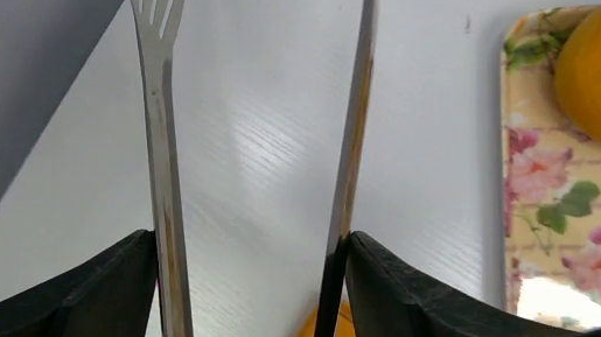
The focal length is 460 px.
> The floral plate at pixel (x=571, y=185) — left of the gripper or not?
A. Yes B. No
B
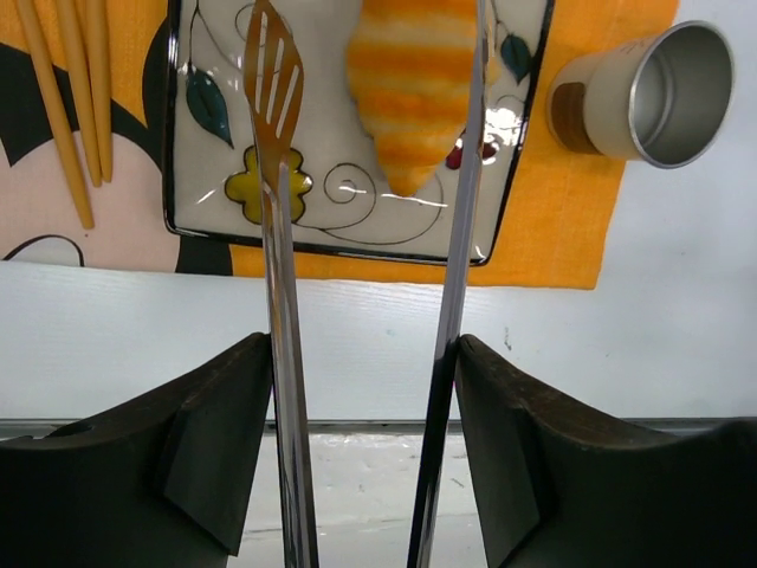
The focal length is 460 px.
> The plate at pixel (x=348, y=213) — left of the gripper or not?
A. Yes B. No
A
